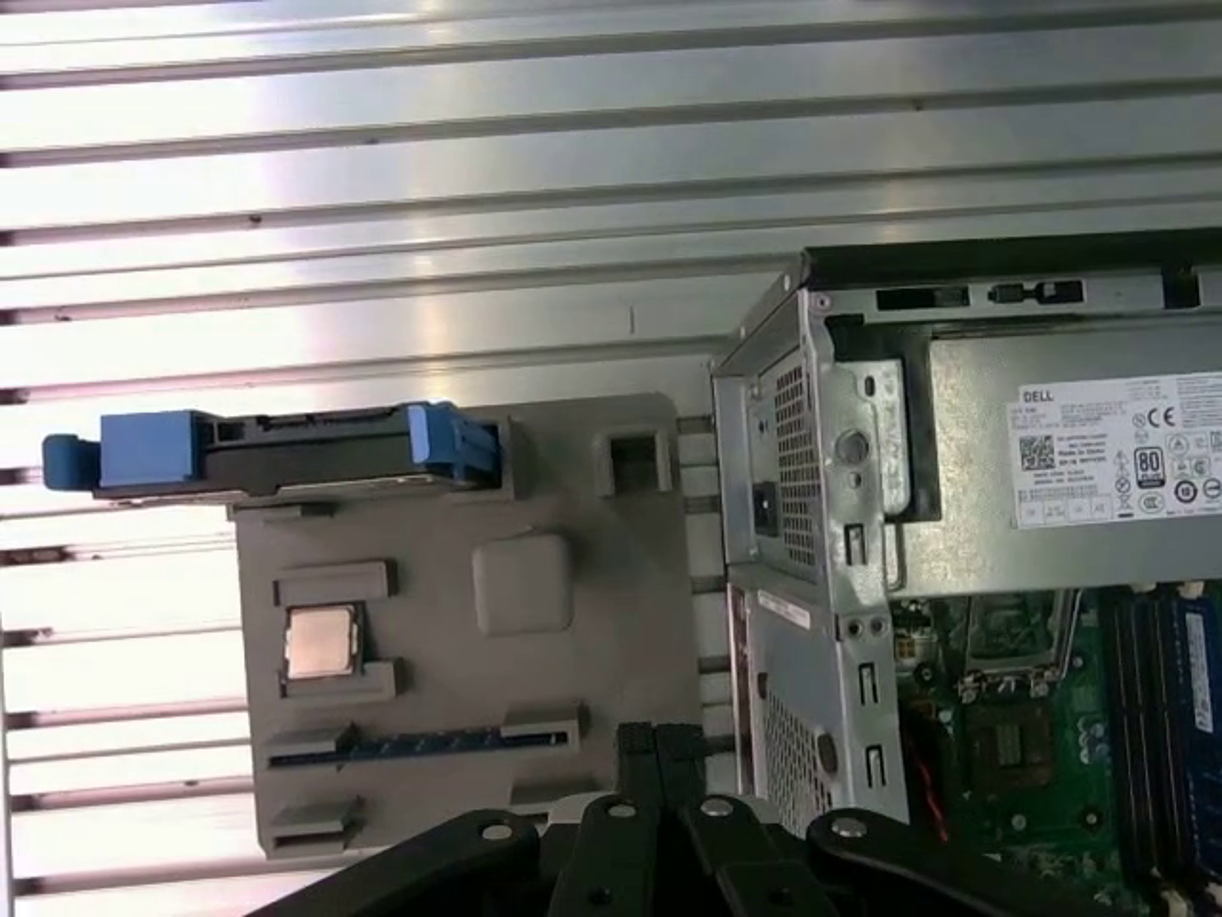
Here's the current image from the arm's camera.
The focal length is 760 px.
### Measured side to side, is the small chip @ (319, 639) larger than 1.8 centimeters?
yes

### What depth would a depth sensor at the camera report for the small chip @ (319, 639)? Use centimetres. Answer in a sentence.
From the lens, the small chip @ (319, 639) is about 35.6 centimeters away.

